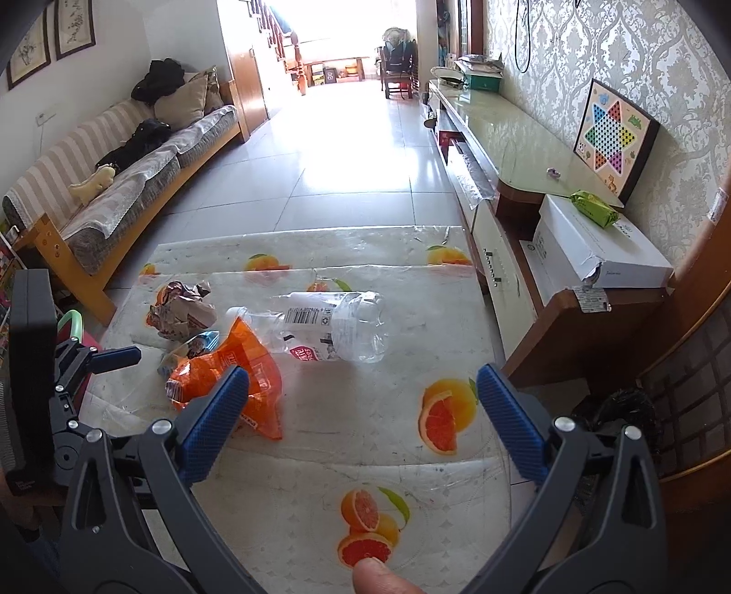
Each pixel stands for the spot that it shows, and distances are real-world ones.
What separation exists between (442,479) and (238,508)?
0.178 metres

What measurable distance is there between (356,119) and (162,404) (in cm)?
246.1

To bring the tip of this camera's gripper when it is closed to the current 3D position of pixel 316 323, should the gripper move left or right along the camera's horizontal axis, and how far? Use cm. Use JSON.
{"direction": "left", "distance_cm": 4.0}

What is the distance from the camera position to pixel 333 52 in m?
3.366

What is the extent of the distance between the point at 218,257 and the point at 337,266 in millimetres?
190

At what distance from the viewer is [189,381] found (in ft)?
0.653

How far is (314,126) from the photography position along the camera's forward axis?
6.831ft

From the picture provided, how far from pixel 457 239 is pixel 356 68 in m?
4.815

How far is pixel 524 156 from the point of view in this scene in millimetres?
637

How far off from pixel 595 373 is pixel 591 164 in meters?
0.628

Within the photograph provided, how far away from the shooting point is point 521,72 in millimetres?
929

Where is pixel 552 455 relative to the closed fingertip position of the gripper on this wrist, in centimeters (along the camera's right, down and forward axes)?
(5.2, 1.1, -7.4)

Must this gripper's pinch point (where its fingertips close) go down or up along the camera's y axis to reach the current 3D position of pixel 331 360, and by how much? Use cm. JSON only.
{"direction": "down", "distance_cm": 3.0}

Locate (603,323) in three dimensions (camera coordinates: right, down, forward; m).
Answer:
(0.428, 0.066, 0.363)

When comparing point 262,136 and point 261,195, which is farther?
point 262,136

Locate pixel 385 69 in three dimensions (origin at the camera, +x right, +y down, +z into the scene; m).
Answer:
(0.241, -2.365, 2.386)

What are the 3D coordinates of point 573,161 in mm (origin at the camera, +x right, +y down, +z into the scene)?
(657, -392, 635)

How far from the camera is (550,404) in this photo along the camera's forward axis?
57.2 centimetres

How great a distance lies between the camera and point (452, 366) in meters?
0.247

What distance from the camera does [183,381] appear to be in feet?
0.645

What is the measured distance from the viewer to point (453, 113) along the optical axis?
0.931 m

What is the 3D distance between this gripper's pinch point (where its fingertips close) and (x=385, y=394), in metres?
0.126

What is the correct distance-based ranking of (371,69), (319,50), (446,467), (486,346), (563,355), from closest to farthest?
(446,467), (486,346), (563,355), (319,50), (371,69)

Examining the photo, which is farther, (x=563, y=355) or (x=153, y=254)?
(x=563, y=355)

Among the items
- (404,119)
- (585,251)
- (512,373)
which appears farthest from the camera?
(404,119)

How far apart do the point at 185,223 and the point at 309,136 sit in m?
1.153

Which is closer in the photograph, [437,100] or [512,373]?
[512,373]
